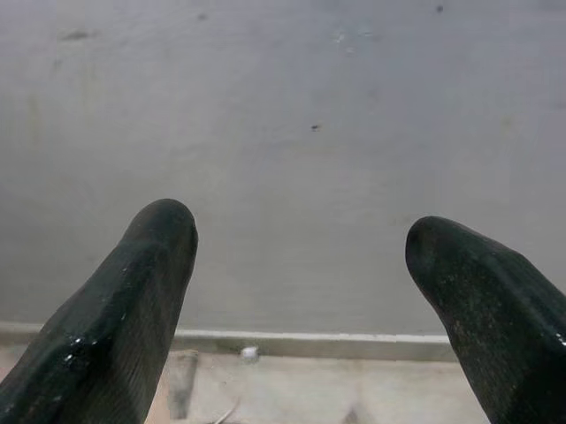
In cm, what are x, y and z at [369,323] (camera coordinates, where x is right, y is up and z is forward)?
(21.2, -28.2, 90.3)

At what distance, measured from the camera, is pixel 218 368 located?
3.215 feet

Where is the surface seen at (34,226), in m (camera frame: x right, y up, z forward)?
(-0.595, -0.036, 0.857)

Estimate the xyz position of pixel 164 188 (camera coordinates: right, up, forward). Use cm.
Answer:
(-26.0, 5.0, 78.4)

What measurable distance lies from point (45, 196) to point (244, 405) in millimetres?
690

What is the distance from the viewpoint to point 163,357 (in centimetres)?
7.7

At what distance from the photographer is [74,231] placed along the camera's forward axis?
33.63 inches

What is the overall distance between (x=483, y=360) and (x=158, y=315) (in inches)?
2.57

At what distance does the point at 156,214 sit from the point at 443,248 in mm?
71

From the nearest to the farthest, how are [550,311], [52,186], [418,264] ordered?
1. [550,311]
2. [418,264]
3. [52,186]

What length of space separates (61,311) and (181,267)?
1.23 inches

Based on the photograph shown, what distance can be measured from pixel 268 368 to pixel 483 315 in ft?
3.275

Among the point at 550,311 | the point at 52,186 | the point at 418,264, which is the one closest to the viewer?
the point at 550,311

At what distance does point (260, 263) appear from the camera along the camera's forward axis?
0.840 metres

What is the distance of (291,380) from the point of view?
949 mm

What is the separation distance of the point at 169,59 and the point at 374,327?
2.480ft

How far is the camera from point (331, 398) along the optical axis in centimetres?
90.8

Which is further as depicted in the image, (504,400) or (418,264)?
(418,264)

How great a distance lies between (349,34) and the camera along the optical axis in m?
0.566

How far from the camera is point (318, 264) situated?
827 millimetres

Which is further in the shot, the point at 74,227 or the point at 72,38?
the point at 74,227

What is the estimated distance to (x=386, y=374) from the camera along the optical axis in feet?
3.158

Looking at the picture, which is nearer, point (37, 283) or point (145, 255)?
point (145, 255)
